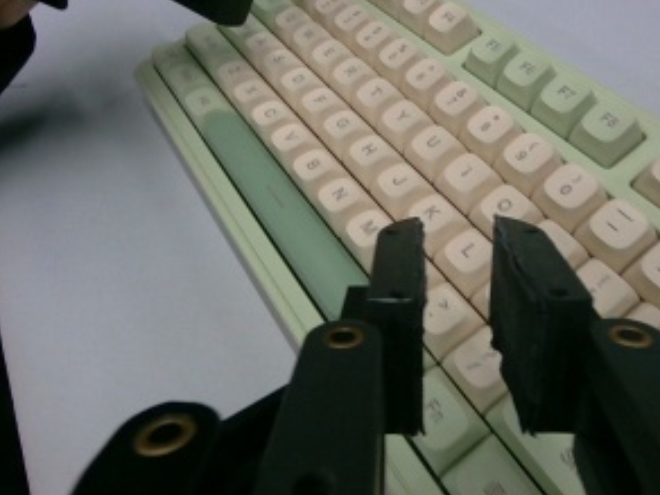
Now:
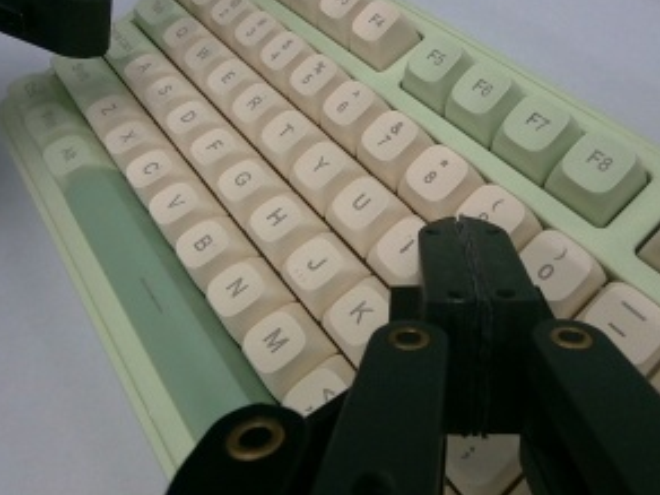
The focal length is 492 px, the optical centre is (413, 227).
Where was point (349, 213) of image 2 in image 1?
[424, 149]
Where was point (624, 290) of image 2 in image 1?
[620, 202]
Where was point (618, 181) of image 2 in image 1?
[621, 134]
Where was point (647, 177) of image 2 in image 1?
[642, 136]
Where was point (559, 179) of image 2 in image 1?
[579, 133]
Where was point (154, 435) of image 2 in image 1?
[275, 290]
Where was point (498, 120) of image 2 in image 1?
[536, 91]
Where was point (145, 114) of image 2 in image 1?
[260, 76]
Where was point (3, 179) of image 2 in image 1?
[133, 124]
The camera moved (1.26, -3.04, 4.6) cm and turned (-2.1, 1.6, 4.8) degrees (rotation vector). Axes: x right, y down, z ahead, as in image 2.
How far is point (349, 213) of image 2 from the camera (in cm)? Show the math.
In image 1: (424, 149)
Lens distortion: small
Corrected for the turn = (424, 149) rotated by (2.1, -1.6, -4.8) degrees = (403, 130)
Disparity in y = 130 - 213 = -83 px
Pixels from centre = 130 - 227 = -97 px
Depth = (focal length * move down - pixels from centre * move ahead) / disparity = (492 * (-3.04) - (-97) * 4.6) / (-83) = (-1495.68 - (-446.2)) / (-83) = -1049.48 / (-83) = 12.6 cm
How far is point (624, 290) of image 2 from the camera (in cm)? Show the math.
In image 1: (620, 202)
Lens distortion: small
Corrected for the turn = (620, 202) rotated by (2.1, -1.6, -4.8) degrees = (601, 168)
Disparity in y = 168 - 290 = -122 px
Pixels from centre = 168 - 227 = -59 px
Depth = (focal length * move down - pixels from centre * move ahead) / disparity = (492 * (-3.04) - (-59) * 4.6) / (-122) = (-1495.68 - (-271.4)) / (-122) = -1224.28 / (-122) = 10.0 cm
